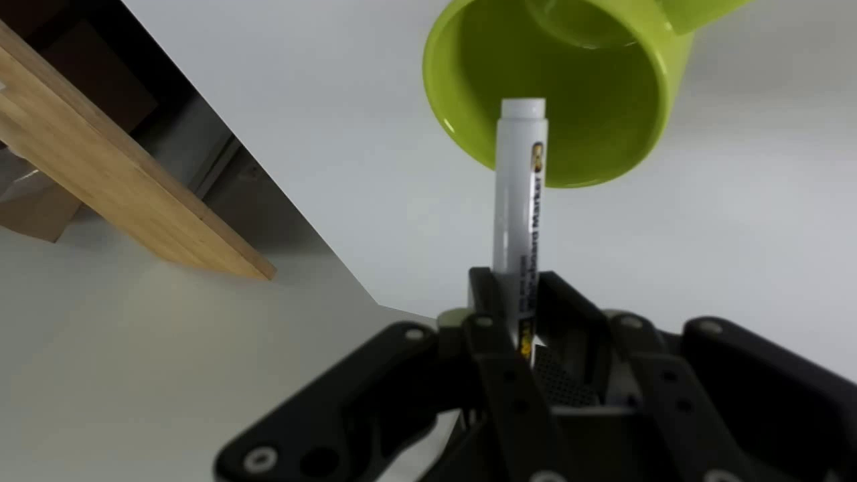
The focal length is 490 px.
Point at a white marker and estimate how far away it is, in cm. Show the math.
Location: (519, 174)
Opposite edges: (493, 229), (538, 232)
Span in pixels = √((538 - 493)² + (232 - 229)²) = 45 px
Physical span ≈ 1.4 cm
Distance = focal length · physical span / span in pixels = 490 · 1.4 / 45 = 15.2 cm
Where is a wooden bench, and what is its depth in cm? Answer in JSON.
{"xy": [134, 174], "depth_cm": 88.7}
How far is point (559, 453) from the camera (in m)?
0.077
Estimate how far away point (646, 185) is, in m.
0.309
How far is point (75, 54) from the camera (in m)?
1.356
